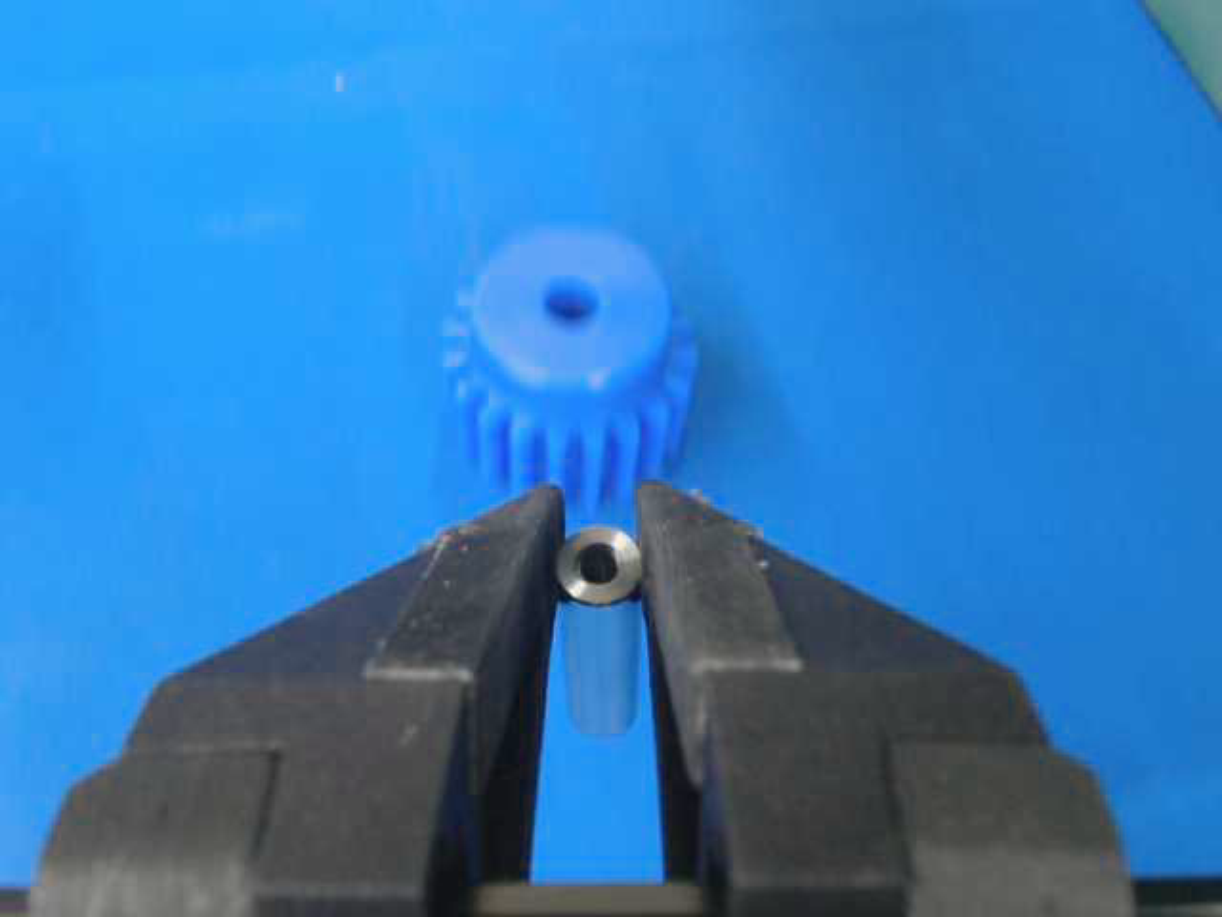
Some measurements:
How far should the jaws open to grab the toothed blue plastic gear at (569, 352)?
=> About 6.2 cm
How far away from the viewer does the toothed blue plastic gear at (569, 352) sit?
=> About 28.8 cm
